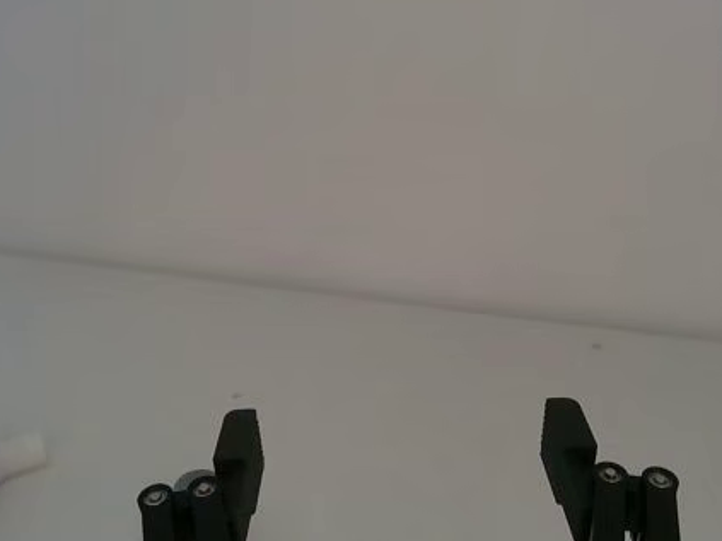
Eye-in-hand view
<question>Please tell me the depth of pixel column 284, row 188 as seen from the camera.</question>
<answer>about 600 mm</answer>
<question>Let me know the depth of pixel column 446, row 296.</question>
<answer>about 614 mm</answer>
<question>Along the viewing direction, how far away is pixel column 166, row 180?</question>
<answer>about 616 mm</answer>
